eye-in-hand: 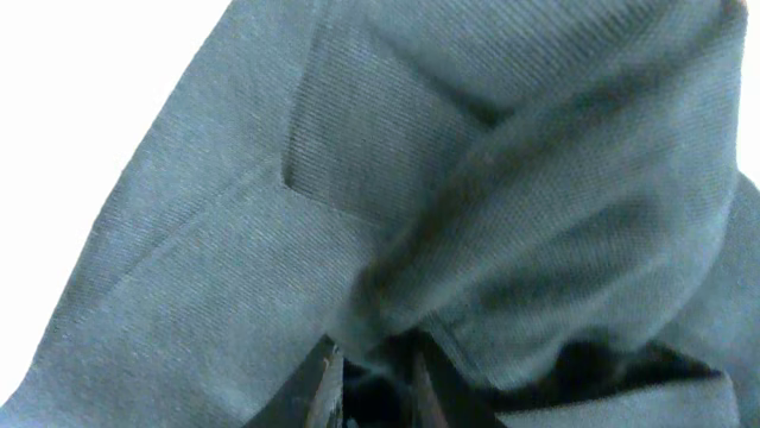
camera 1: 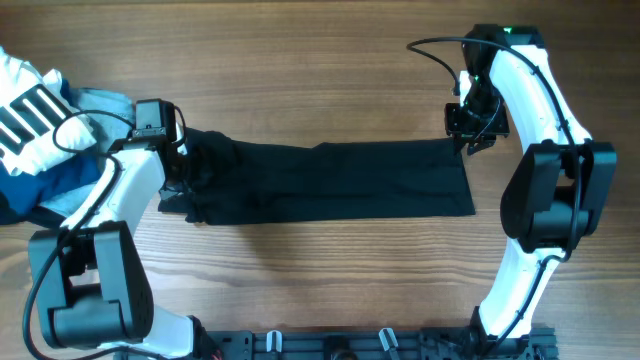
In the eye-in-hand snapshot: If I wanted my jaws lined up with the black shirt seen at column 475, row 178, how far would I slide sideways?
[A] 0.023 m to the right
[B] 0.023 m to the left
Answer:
A
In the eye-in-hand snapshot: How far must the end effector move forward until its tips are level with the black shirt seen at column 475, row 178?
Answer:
0.013 m
